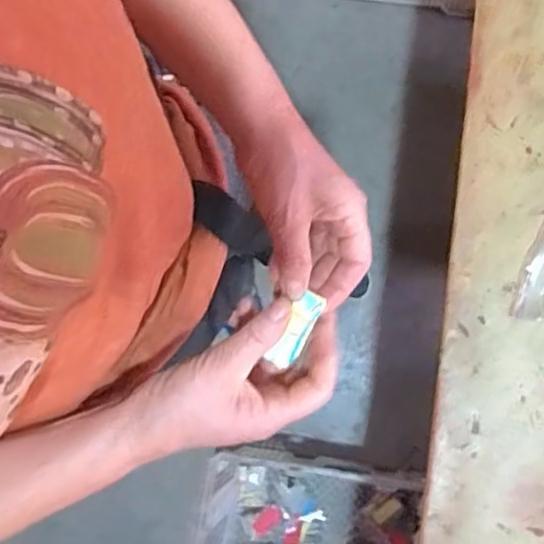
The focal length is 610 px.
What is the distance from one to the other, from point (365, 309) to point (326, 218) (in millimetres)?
952

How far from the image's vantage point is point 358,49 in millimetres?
1364

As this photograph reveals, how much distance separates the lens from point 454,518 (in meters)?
0.57

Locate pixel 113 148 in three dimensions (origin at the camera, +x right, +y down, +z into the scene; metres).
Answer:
(-0.067, -0.055, 0.274)

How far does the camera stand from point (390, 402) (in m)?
1.28

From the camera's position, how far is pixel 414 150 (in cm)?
133.2

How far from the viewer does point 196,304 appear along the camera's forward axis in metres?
0.50

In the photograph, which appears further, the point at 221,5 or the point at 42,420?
the point at 42,420

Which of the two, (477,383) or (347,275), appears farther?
(477,383)

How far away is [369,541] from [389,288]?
505 millimetres

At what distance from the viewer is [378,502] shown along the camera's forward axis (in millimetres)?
1286

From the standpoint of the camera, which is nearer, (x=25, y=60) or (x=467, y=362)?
(x=25, y=60)

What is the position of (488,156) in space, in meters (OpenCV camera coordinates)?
(0.219, -0.117, 0.577)

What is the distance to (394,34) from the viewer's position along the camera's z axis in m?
1.34

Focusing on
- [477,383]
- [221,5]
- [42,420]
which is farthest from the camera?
[477,383]

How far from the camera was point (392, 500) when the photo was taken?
1275 millimetres

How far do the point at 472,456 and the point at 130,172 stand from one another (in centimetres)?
42.8

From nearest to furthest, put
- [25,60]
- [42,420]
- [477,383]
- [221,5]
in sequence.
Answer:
[25,60] → [221,5] → [42,420] → [477,383]

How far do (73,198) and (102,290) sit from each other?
0.247 feet

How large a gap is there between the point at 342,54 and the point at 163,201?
3.784ft

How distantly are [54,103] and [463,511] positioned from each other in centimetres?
50.1

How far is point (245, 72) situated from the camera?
1.184 ft

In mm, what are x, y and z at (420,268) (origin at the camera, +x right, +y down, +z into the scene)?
(324, -9, 1294)
